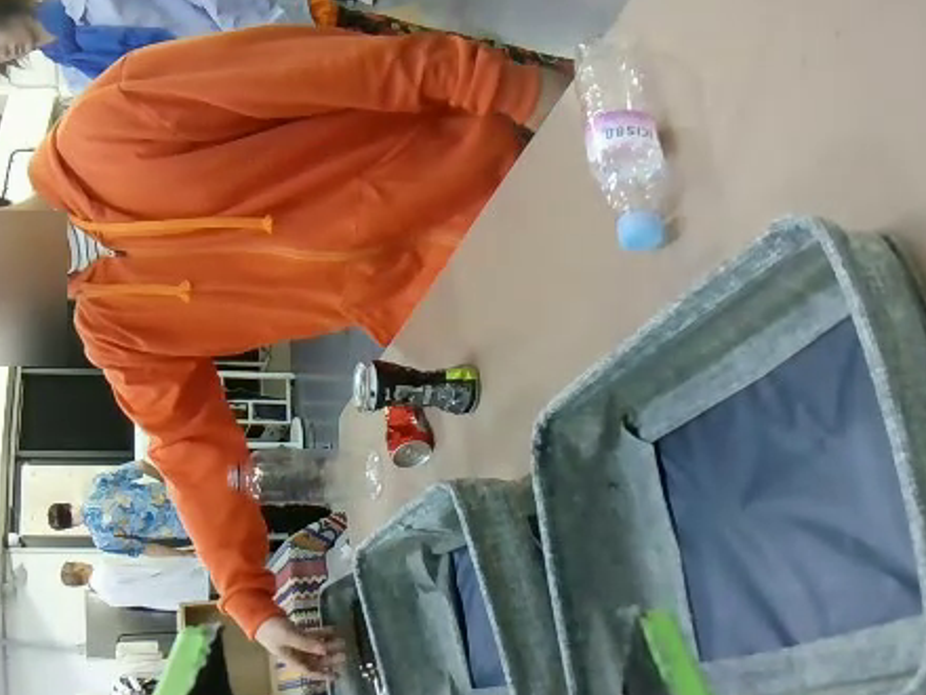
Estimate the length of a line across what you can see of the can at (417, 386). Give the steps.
True span ~ 13.3 cm
Endpoints: (354, 385), (478, 388)
Span in pixels = sqrt((478 - 354)**2 + (388 - 385)**2) = 124 px
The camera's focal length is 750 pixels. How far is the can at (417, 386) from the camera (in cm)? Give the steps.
Distance from the camera = focal length * true span / span in pixels = 750 * 13.3 / 124 = 80.4 cm
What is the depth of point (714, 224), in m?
0.467
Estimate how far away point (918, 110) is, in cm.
30.7
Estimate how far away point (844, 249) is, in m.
0.285
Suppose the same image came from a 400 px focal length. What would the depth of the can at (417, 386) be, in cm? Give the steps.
Distance from the camera = focal length * true span / span in pixels = 400 * 13.3 / 124 = 42.9 cm
